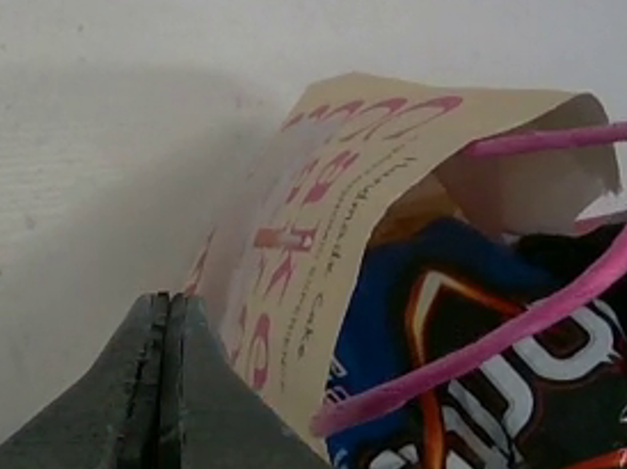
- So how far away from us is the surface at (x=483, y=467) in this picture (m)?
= 0.232
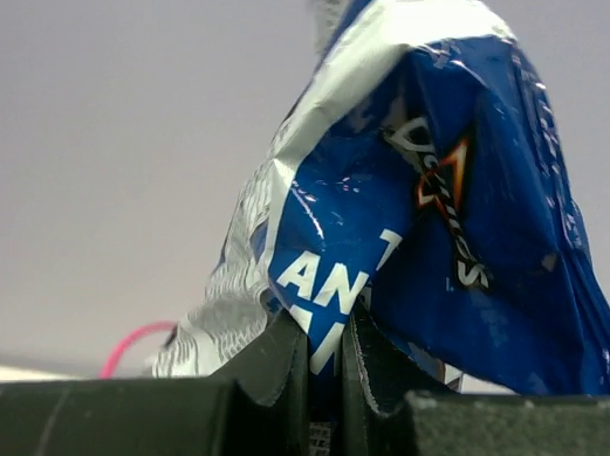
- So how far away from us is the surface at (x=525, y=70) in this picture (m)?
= 0.102
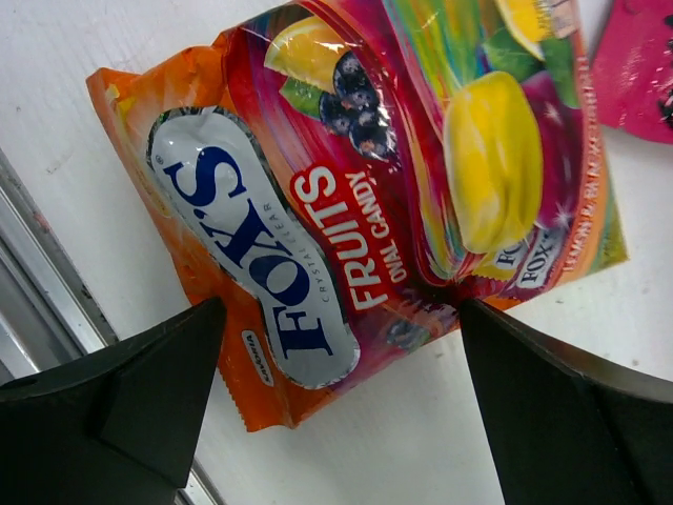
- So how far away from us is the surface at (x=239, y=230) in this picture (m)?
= 0.107
